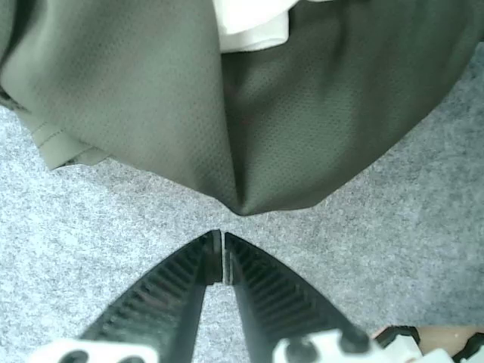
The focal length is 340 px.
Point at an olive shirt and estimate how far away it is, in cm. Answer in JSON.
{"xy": [303, 113], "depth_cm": 11.7}
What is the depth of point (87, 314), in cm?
23.3
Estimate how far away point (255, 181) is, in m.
0.114
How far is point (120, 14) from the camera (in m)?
0.089
